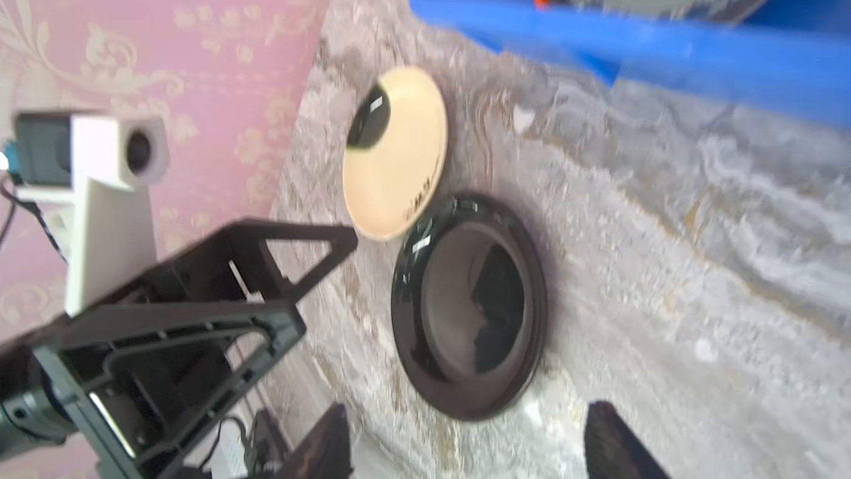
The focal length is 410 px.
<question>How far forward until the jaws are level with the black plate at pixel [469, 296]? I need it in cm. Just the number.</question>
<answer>17.9</answer>
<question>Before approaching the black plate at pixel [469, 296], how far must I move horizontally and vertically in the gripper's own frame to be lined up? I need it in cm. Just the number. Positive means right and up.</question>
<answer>0.3, -11.2</answer>
